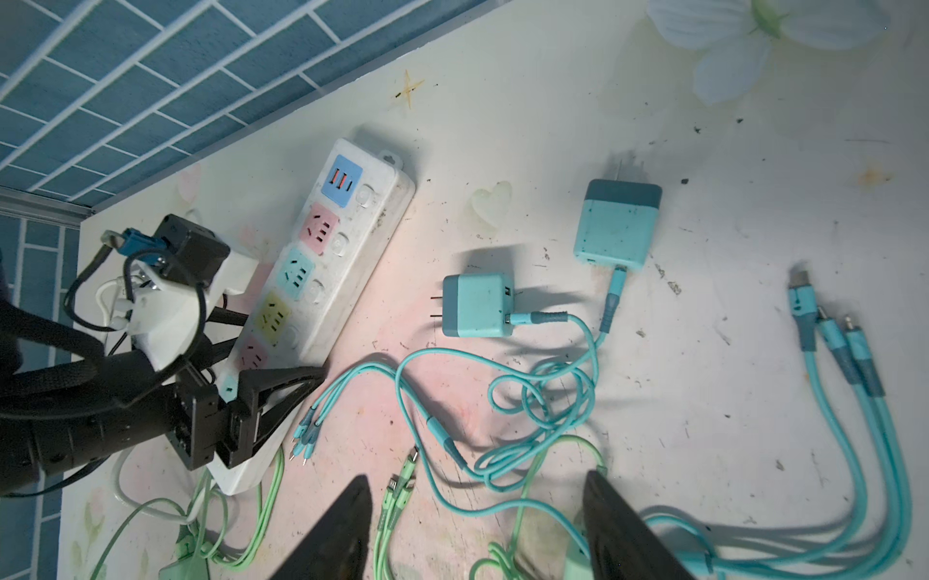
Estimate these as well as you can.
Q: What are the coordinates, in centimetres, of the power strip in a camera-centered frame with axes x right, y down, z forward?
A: (-7.9, -5.0, 26.5)
